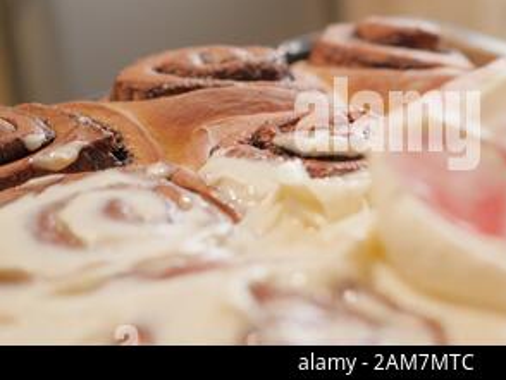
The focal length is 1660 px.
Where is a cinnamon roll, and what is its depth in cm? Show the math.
Location: (205, 73)
Opposite edges: (116, 79), (314, 79)
Apparent span = 314 - 116 = 198 px
True span ≈ 7.5 cm
Distance = focal length × true span / apparent span = 1660 × 7.5 / 198 = 62.9 cm
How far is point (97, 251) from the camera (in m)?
0.473
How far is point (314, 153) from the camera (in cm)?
53.4
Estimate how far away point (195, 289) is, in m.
0.448
